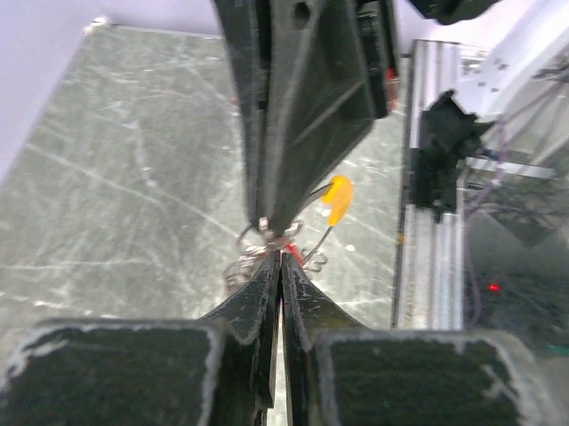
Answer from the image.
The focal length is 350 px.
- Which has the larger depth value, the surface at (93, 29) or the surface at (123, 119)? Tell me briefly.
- The surface at (93, 29), by depth.
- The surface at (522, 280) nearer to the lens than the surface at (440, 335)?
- Nope
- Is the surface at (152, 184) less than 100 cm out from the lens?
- Yep
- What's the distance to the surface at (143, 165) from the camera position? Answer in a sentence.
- The camera is 62.9 cm from the surface at (143, 165).
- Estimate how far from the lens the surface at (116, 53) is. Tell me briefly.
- 74.5 cm or so.
